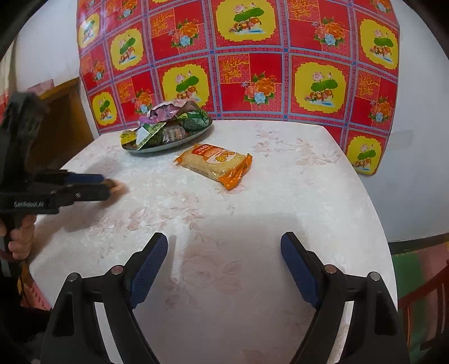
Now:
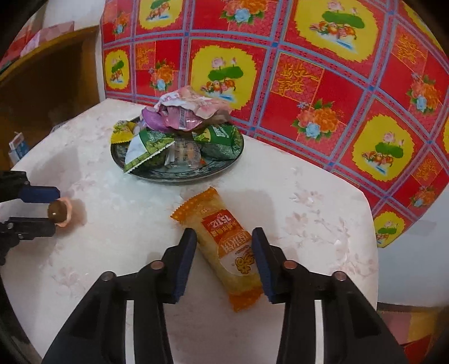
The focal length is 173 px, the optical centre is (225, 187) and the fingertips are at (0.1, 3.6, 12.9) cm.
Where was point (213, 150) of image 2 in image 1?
[191, 124]
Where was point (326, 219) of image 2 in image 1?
[284, 140]
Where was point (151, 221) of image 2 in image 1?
[160, 170]
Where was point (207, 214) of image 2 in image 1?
[194, 149]
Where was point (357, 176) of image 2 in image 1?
[311, 117]
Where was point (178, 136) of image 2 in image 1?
[167, 124]
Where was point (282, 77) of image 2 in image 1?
[224, 71]
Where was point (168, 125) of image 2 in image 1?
[159, 121]
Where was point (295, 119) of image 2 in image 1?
[244, 95]
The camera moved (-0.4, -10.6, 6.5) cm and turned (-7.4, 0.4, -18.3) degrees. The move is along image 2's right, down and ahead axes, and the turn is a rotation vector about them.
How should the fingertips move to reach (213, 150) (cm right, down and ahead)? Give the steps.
In image 1: (191, 124)
Lens distortion: too large to triangulate
Depth by eye ≈ 17.7 cm
Right of the camera = (x − centre x) × depth / focal length = (213 − 225) × 17.7 / 173 = -1.2 cm
Down from the camera = (y − centre y) × depth / focal length = (150 − 187) × 17.7 / 173 = -3.8 cm
Offset = (right, down, depth) − fingertips = (-1.2, -3.8, 17.7) − (0.1, 3.6, 12.9) = (-1.3, -7.4, 4.8) cm
Between the fingers? no
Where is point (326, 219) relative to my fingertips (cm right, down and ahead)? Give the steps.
In image 1: (284, 140)
Lens distortion: too large to triangulate
Depth by eye ≈ 17.1 cm
Right of the camera ≈ 11.5 cm
Down from the camera ≈ 3.6 cm
Offset = (right, down, depth) − fingertips = (11.5, 3.6, 17.1) − (0.1, 3.6, 12.9) = (11.4, 0.0, 4.2) cm
Between the fingers? no
